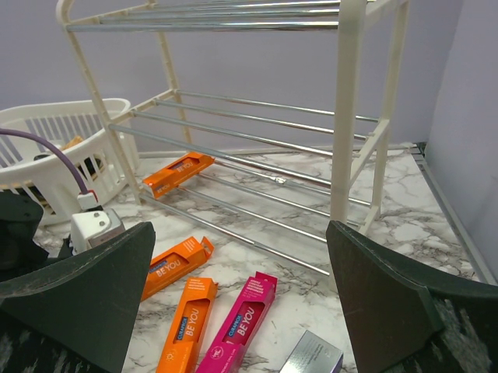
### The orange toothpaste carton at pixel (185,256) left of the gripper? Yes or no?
Yes.

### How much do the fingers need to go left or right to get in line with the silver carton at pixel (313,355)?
Right by 7.6 centimeters.

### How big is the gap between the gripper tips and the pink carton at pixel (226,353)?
Roughly 27.5 centimeters.

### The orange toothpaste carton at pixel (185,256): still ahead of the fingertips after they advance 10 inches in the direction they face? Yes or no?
No.

